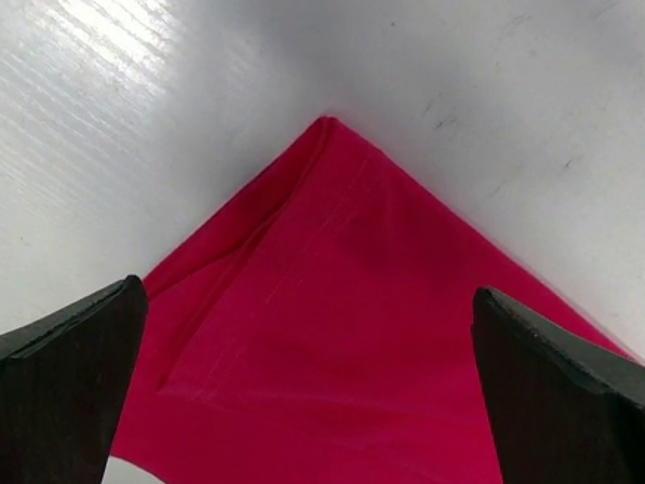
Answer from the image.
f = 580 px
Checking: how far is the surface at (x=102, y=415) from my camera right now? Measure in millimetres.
Approximately 126 millimetres.
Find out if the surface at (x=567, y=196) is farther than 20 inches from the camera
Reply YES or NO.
NO
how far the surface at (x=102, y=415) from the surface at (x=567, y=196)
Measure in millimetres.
~173 millimetres
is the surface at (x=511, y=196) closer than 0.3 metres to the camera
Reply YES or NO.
YES
